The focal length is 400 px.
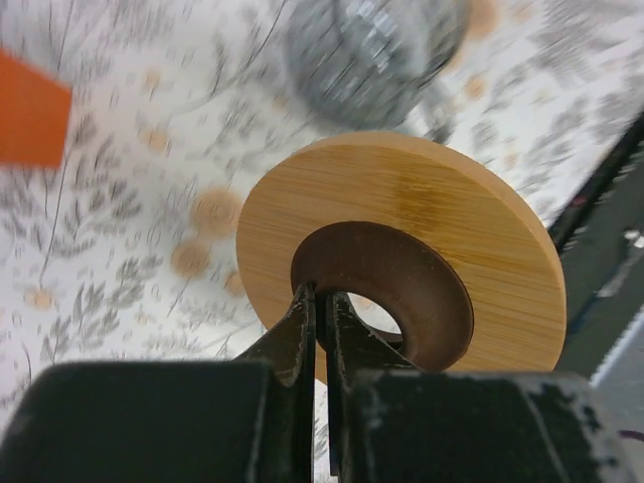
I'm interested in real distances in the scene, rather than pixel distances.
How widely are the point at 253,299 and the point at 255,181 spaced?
0.146 metres

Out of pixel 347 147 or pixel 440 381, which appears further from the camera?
pixel 347 147

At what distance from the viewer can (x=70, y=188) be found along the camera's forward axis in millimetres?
271

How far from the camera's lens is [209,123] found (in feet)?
0.938

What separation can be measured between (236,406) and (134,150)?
0.289m

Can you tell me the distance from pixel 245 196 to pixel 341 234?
182mm

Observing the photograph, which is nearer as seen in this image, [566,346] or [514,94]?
[514,94]

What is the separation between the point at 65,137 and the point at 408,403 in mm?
311

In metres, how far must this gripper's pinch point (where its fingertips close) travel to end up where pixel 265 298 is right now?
0.032

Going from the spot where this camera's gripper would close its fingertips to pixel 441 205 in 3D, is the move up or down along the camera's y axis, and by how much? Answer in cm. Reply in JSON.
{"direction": "up", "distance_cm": 3.0}

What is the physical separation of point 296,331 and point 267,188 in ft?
0.194

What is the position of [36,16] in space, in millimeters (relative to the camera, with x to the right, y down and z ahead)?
(-189, -147, 254)

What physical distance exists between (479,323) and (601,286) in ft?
1.086

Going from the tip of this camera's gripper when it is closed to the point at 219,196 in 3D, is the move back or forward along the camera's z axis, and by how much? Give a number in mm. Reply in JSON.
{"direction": "forward", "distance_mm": 145}

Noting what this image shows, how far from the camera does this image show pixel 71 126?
26.7cm

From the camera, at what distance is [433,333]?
12.7 centimetres

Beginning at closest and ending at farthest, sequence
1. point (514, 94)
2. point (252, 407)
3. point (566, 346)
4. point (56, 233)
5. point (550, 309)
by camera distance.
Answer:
point (252, 407) → point (550, 309) → point (56, 233) → point (514, 94) → point (566, 346)

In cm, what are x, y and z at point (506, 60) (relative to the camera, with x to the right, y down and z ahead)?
(15.1, -15.4, 33.0)

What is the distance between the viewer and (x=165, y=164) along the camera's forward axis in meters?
0.283

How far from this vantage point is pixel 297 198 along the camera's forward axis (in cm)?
13.4

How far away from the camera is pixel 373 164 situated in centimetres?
11.6

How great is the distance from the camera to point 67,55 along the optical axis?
26.1 centimetres

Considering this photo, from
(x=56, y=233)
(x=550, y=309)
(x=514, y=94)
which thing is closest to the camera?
(x=550, y=309)

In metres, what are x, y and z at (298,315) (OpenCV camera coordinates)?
(-0.008, 0.020, 0.110)

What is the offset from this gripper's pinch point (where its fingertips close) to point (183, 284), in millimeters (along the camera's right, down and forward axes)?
(-107, 12, 147)

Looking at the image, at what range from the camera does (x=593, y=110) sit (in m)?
0.355

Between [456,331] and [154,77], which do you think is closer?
[456,331]
